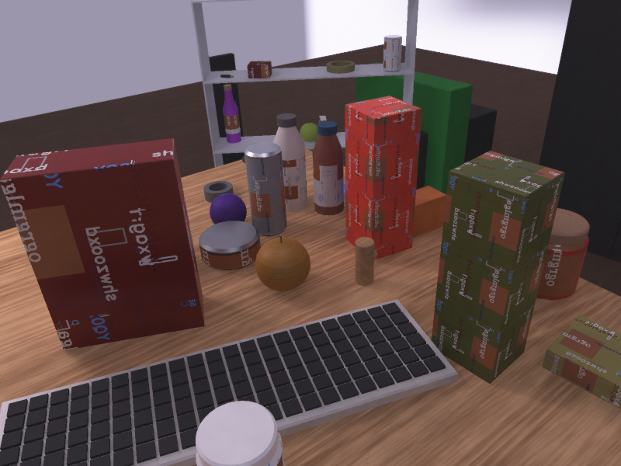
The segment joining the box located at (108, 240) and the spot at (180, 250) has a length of 7.3 centimeters.
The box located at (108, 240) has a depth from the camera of 53.2 centimeters.
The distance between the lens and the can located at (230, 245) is 70.2 centimeters.
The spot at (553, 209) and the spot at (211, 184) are 59.8 centimeters apart.
